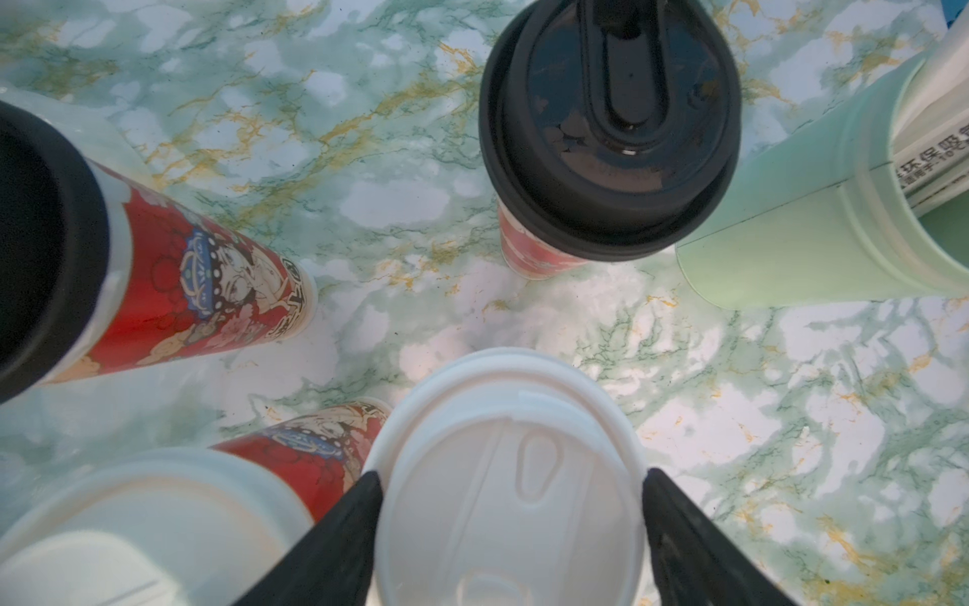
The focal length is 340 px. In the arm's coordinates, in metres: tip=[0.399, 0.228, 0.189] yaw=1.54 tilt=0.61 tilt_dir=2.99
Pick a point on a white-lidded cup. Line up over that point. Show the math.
White-lidded cup: at (506, 459)
Going straight down, the gripper lands at: (505, 489)
Offset right in the image ≈ 0.000 m
Offset up in the image ≈ 0.011 m
Image right, in the arm's axes = (cos(yaw), sin(yaw)) = (cos(1.54), sin(1.54)) = (0.031, 1.000)
Image up, in the arm's axes = (-sin(yaw), cos(yaw)) = (-1.000, 0.031)
Move = offset right * image right + offset up * image up = 0.000 * (0.031, 1.000) + 0.011 * (-1.000, 0.031) = (-0.011, 0.000) m
Goal = tip + move = (0.399, 0.228) + (-0.011, 0.000) = (0.388, 0.228) m
Length of the move = sqrt((-0.011)^2 + 0.000^2) = 0.011 m
Lined up already (within 0.02 m)? 0.011 < 0.02, so yes
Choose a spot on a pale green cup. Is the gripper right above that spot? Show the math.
Pale green cup: at (812, 232)
Going straight down, the gripper lands at: (505, 489)
Offset right in the image ≈ 0.168 m
Offset up in the image ≈ 0.094 m
Image right, in the arm's axes = (cos(yaw), sin(yaw)) = (cos(1.54), sin(1.54)) = (0.031, 1.000)
Image up, in the arm's axes = (-sin(yaw), cos(yaw)) = (-1.000, 0.031)
Move = offset right * image right + offset up * image up = 0.168 * (0.031, 1.000) + 0.094 * (-1.000, 0.031) = (-0.089, 0.171) m
Goal = tip + move = (0.399, 0.228) + (-0.089, 0.171) = (0.310, 0.399) m
Length of the move = sqrt((-0.089)^2 + 0.171^2) = 0.193 m
Lined up (within 0.02 m)? 0.193 >= 0.02, so no
